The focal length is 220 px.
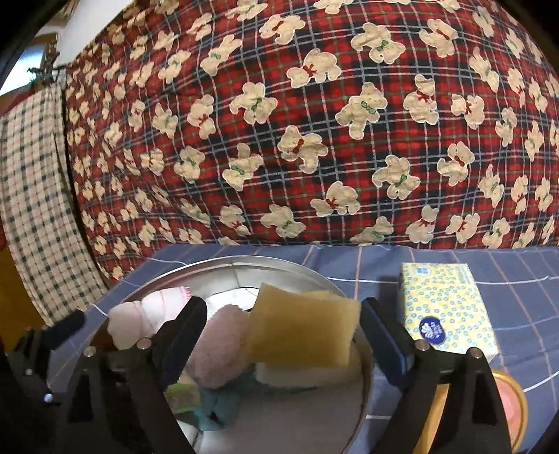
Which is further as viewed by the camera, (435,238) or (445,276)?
(435,238)

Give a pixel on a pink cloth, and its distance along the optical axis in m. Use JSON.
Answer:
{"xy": [220, 349], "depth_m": 0.134}

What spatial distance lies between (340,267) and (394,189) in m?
0.15

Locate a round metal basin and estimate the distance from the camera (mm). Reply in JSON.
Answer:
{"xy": [245, 261], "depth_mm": 256}

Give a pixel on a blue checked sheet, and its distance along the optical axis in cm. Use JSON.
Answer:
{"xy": [349, 265], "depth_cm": 31.5}

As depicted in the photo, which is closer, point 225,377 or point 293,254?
point 225,377

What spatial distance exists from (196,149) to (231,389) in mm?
361

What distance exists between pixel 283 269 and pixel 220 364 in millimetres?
127

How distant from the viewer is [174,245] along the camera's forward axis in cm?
49.8

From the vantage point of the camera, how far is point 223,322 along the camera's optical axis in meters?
0.15

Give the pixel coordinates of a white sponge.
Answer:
[304, 379]

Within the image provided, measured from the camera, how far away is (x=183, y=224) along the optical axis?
18.57 inches

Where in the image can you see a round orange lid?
(507, 409)

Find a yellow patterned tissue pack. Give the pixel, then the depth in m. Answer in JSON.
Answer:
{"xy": [447, 307], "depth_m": 0.142}

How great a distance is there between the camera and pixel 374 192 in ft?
0.98

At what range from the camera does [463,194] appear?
255mm

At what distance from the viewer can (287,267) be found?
0.23 metres

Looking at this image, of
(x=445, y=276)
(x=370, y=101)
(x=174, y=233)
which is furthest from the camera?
(x=174, y=233)

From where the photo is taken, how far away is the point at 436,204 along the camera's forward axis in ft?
0.91

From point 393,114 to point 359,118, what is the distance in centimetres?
5.1

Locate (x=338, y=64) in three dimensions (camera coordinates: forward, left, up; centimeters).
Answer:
(21.1, -7.7, 24.0)

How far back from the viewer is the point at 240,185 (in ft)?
1.14

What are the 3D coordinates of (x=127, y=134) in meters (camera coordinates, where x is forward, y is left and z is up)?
(0.355, 0.356, 0.246)
